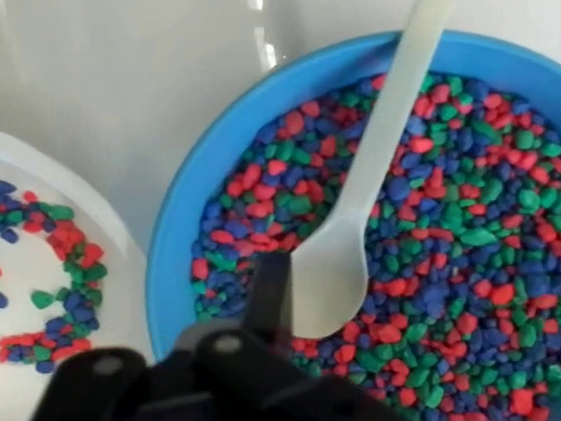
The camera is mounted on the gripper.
Input: Check which of the point at (455,106) and the point at (132,306) is farther from the camera.
Output: The point at (132,306)
Input: Check which of the point at (271,337) and the point at (407,306) is farther from the camera.
Output: The point at (407,306)
Input: Check which of the point at (55,278) and the point at (242,268) is farther from the camera.
Output: The point at (55,278)
Input: For this image, determine the depth of the point at (85,123). No need to be exact. Don't use digits.
Output: Twenty-seven centimetres
